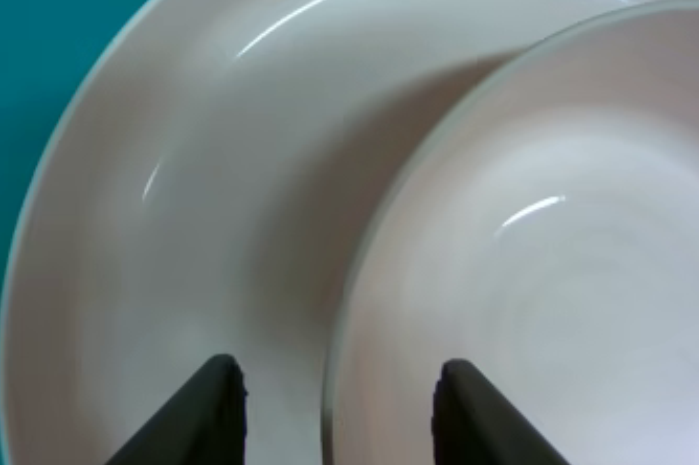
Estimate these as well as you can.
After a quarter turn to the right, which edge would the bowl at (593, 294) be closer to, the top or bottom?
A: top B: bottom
B
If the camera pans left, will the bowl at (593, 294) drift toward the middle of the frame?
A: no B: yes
A
